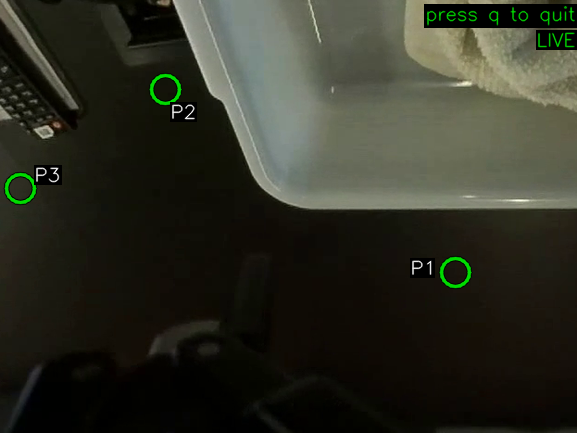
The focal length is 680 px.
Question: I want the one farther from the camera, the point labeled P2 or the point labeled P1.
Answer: The point labeled P1.

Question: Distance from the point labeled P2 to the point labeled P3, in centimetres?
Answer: Roughly 23.6cm.

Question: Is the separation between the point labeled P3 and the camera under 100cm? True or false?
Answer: True.

